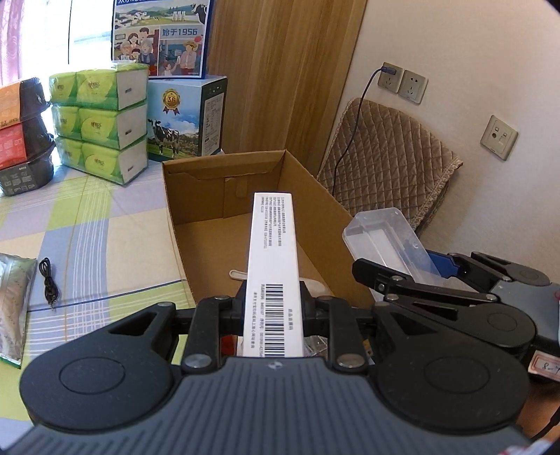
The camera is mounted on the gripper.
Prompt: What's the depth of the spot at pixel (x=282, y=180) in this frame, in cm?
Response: 47.2 cm

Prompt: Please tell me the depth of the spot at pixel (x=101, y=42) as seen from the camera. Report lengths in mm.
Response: 988 mm

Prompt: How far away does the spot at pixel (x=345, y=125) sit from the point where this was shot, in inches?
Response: 31.2 in

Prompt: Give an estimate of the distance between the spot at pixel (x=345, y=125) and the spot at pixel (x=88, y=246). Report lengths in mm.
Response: 785 mm

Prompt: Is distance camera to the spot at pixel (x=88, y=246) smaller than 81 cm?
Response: Yes

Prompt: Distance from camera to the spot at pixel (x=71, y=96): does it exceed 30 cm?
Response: Yes

